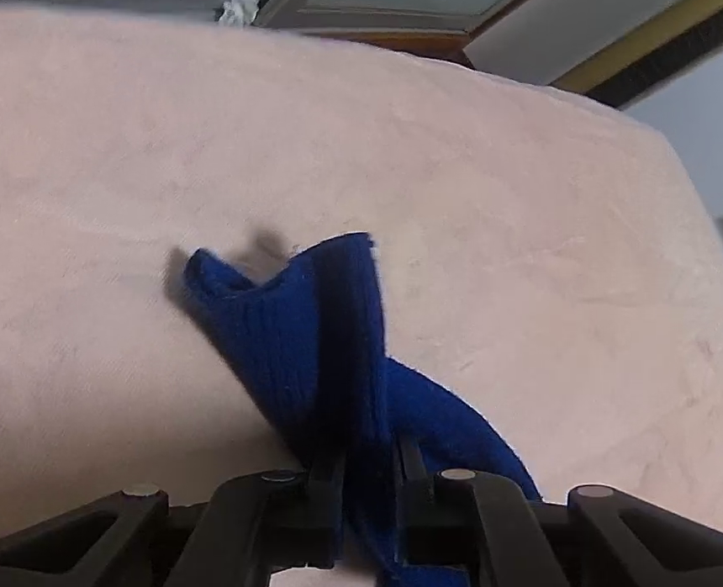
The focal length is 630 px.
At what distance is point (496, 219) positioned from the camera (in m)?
0.246

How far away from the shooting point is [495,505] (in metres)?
0.089

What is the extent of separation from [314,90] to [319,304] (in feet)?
0.301

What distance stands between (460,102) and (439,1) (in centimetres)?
101.0

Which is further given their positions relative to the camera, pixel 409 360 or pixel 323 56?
pixel 323 56

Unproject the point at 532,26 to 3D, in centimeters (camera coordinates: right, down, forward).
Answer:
(41.4, -64.8, 139.6)

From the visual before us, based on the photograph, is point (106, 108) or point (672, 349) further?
point (672, 349)

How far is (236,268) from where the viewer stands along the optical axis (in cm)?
14.3

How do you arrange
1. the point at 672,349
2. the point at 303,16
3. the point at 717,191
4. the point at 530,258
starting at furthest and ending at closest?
the point at 717,191
the point at 303,16
the point at 672,349
the point at 530,258

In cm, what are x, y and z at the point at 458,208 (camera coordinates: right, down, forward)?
(3.6, -3.1, 22.8)

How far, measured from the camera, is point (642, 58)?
107.4cm

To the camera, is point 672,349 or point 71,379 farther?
point 672,349

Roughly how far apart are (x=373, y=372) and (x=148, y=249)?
2.15 inches

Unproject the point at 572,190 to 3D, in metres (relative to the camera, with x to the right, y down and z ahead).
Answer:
(0.114, -0.056, 0.325)

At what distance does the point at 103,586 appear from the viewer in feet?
0.214

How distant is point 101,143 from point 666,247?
42.3 cm

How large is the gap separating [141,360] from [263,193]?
6.0 cm

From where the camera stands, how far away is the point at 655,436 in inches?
11.19

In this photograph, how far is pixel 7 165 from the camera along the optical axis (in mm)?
112

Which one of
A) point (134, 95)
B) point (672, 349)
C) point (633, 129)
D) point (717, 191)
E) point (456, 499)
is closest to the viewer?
point (456, 499)

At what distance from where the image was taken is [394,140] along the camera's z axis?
0.216 meters

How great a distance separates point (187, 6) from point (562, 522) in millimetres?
775

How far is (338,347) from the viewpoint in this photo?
132mm
